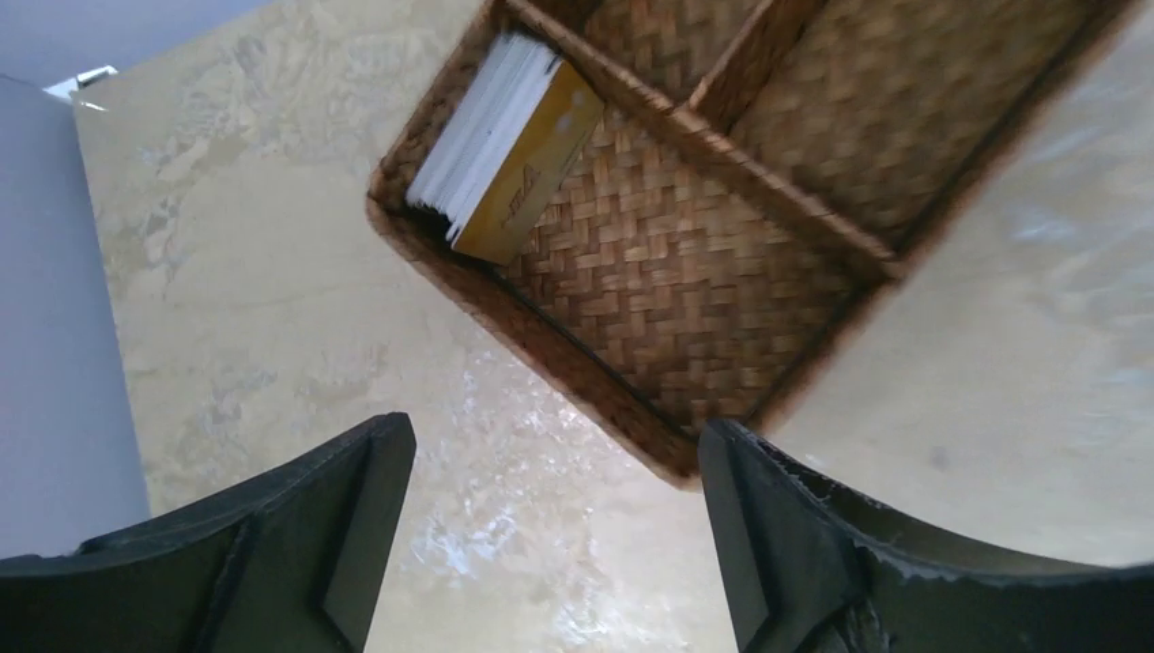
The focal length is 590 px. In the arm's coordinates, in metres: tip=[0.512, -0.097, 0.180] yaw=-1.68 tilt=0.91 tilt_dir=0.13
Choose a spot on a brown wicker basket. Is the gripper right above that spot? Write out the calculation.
Brown wicker basket: pixel (653, 293)
Spot straight below the gripper: (656, 388)
Offset right in the picture ≈ -0.001 m
Offset up in the picture ≈ 0.048 m
Picture right, in the arm's axes = (cos(yaw), sin(yaw)) = (cos(-1.68), sin(-1.68)) = (-0.109, -0.994)
Picture up, in the arm's axes = (-sin(yaw), cos(yaw)) = (0.994, -0.109)
Move = offset right * picture right + offset up * picture up = -0.001 * (-0.109, -0.994) + 0.048 * (0.994, -0.109) = (0.048, -0.004) m
Target = tip + move = (0.512, -0.097) + (0.048, -0.004) = (0.560, -0.101) m
Length of the move = sqrt(0.048^2 + (-0.004)^2) = 0.048 m
Lined up (within 0.02 m)? 0.048 >= 0.02, so no
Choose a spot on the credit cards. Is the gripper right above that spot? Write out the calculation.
Credit cards: pixel (506, 134)
Spot straight below the gripper: (656, 388)
Offset right in the picture ≈ -0.056 m
Offset up in the picture ≈ 0.113 m
Picture right, in the arm's axes = (cos(yaw), sin(yaw)) = (cos(-1.68), sin(-1.68)) = (-0.109, -0.994)
Picture up, in the arm's axes = (-sin(yaw), cos(yaw)) = (0.994, -0.109)
Move = offset right * picture right + offset up * picture up = -0.056 * (-0.109, -0.994) + 0.113 * (0.994, -0.109) = (0.118, 0.043) m
Target = tip + move = (0.512, -0.097) + (0.118, 0.043) = (0.630, -0.054) m
Length of the move = sqrt(0.118^2 + 0.043^2) = 0.126 m
Lined up (within 0.02 m)? 0.126 >= 0.02, so no
